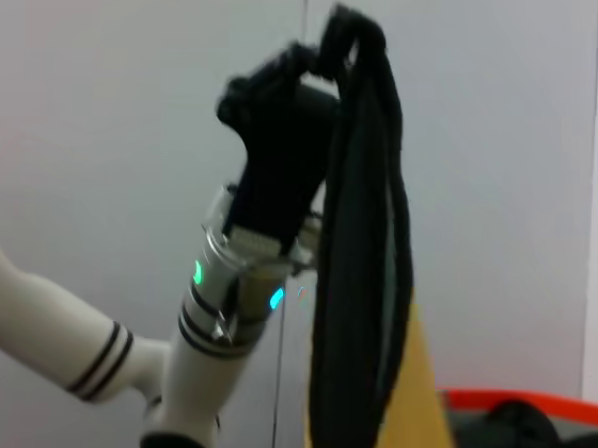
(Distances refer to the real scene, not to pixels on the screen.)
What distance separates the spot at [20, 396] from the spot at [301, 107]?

51.5 centimetres

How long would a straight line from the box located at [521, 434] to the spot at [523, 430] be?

8.9 centimetres

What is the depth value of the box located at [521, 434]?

63.3 centimetres

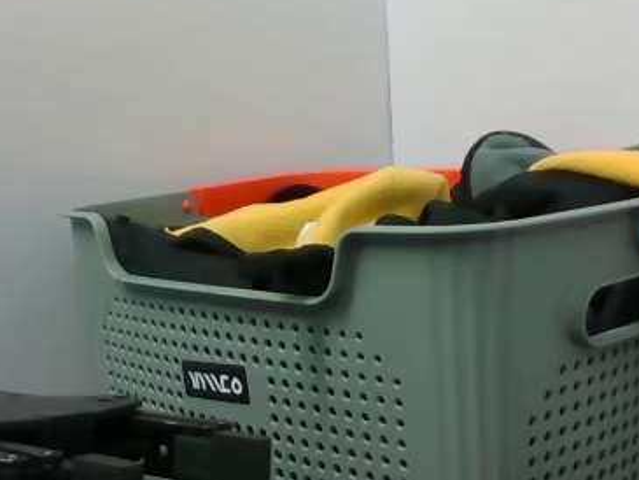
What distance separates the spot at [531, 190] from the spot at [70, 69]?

37.3 centimetres

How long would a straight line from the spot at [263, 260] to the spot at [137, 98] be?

30.0 centimetres

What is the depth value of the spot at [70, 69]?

78.3 centimetres

